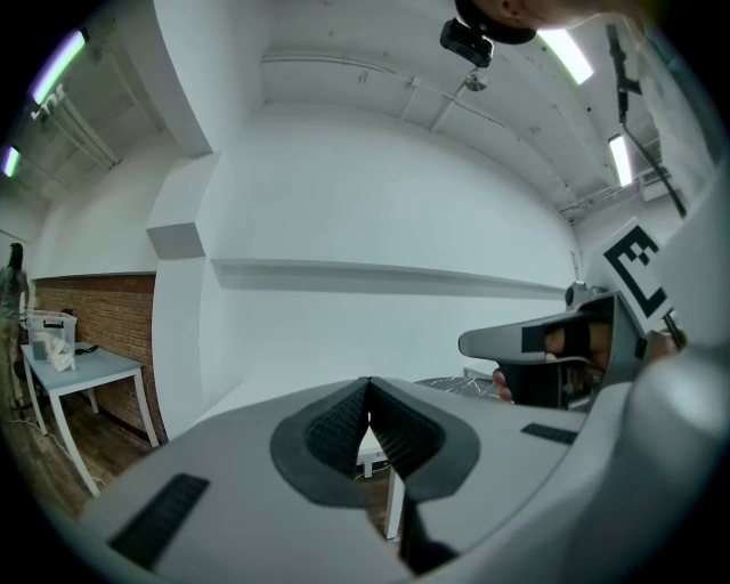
**Between the surface at 290,238 and the surface at 411,361, what's the distance?**
That's roughly 1101 mm.

**What distance separates the surface at 292,293 from the camera?**
It's roughly 1007 mm from the lens.

**From the camera's point of view, is the surface at 290,238 or the surface at 510,295 farther away?**
The surface at 510,295 lies farther out.

**i need the depth for the surface at 396,292**
Estimated at 1169 mm.

